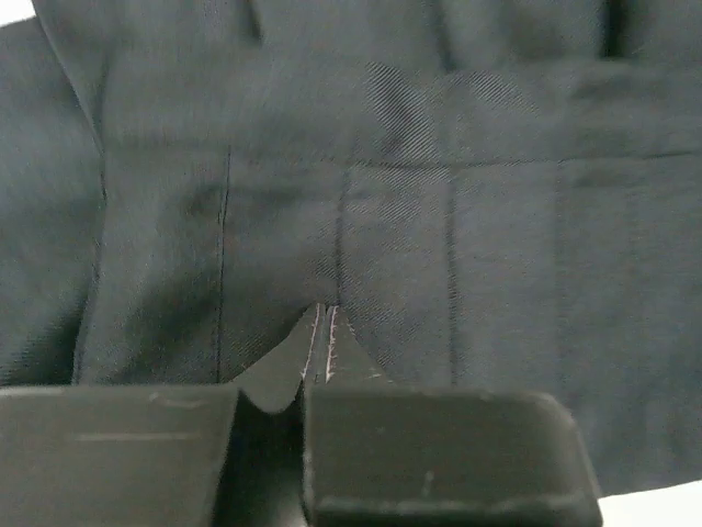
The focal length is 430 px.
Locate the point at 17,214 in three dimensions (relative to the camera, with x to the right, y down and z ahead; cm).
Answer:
(-10.6, -1.7, 13.8)

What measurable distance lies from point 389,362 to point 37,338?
0.12m

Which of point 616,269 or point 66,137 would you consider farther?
point 616,269

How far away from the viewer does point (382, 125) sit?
15.6 cm

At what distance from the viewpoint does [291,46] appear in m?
0.15

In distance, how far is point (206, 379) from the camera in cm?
14.3

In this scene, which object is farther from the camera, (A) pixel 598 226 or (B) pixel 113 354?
(A) pixel 598 226

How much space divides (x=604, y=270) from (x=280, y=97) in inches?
5.87

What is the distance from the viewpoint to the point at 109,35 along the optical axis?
141 millimetres

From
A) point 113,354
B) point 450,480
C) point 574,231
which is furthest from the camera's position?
point 574,231

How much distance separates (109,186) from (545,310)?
168 mm

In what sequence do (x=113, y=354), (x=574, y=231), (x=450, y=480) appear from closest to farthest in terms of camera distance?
(x=450, y=480) < (x=113, y=354) < (x=574, y=231)

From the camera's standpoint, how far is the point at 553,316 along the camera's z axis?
17.4cm

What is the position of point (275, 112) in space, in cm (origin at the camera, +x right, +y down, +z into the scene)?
(-2.3, -5.3, 14.6)

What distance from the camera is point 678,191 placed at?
18.8cm

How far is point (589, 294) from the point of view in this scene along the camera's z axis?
0.18 meters

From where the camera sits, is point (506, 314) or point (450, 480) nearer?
point (450, 480)

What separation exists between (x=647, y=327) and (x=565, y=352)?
43 millimetres

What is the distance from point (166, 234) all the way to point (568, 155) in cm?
15.9

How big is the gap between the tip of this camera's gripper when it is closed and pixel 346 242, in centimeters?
2.7

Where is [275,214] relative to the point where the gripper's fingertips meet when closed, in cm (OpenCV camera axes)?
(-1.8, -3.5, 0.2)

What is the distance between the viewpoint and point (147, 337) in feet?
0.45

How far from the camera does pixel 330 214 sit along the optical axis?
0.15 metres

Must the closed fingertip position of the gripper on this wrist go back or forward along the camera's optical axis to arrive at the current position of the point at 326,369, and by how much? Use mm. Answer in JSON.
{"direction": "back", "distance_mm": 60}

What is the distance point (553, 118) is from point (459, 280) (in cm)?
7.7

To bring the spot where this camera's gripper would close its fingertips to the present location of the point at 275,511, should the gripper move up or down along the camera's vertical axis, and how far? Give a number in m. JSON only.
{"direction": "down", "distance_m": 0.020}

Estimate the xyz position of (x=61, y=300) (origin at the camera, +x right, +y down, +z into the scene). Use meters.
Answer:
(-0.091, 0.011, 0.138)
